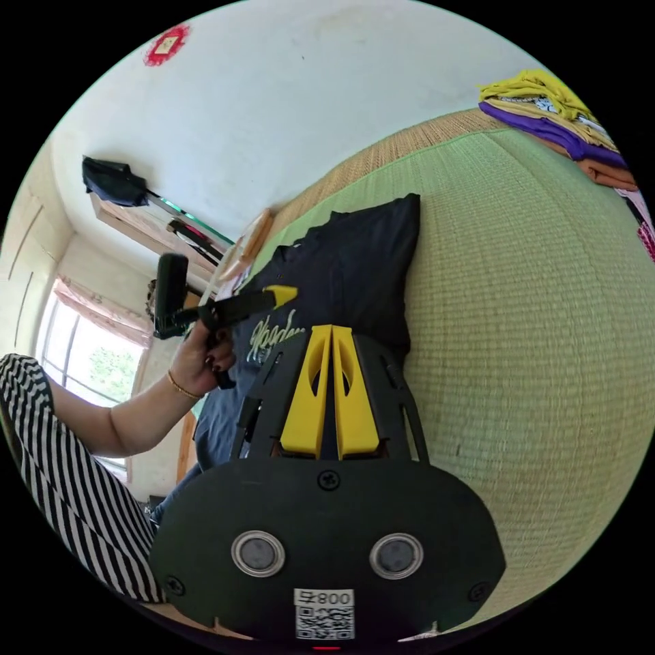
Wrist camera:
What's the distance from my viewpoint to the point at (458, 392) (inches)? 5.3
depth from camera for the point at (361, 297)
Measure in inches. 9.9
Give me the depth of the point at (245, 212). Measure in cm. 95.4
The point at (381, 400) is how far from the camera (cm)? 7.3
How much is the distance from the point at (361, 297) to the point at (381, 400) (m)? 0.195
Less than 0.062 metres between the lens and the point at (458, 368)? no
